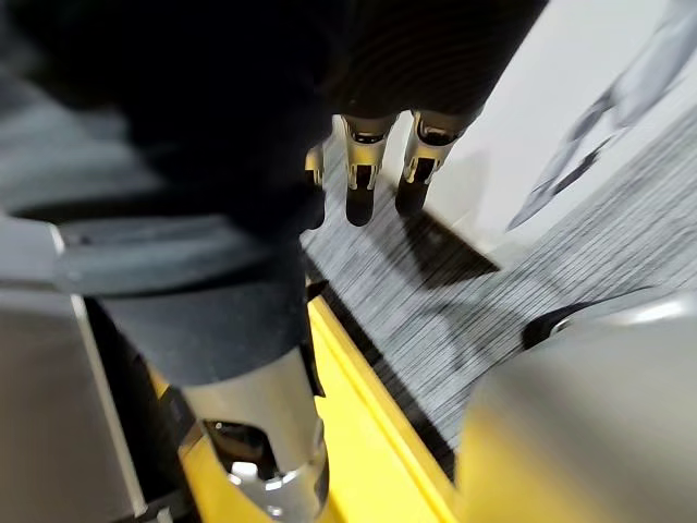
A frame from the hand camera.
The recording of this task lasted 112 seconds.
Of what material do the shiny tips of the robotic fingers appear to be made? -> Silver-coloured metal
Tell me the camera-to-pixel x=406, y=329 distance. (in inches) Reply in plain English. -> From where the picture was taken, pixel x=406, y=329 is about 23.8 in away.
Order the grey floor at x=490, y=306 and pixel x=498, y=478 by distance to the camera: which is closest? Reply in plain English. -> In the depth comparison of the grey floor at x=490, y=306 and pixel x=498, y=478, the closer one is pixel x=498, y=478.
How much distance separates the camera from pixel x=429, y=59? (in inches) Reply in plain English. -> In camera coordinates, pixel x=429, y=59 has a depth of 2.5 in.
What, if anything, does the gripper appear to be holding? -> The gripper does not appear to be holding anything.
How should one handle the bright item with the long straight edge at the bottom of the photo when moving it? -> Grip firmly and keep it level
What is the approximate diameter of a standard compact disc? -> A standard compact disc is approximately 12 centimetres in diameter.
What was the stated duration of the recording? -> 112 seconds
